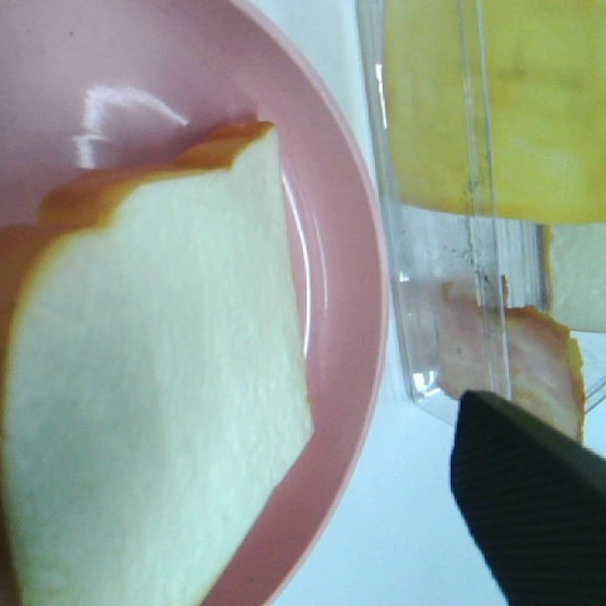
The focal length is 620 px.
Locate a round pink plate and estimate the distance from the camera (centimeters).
[119, 114], 18 cm
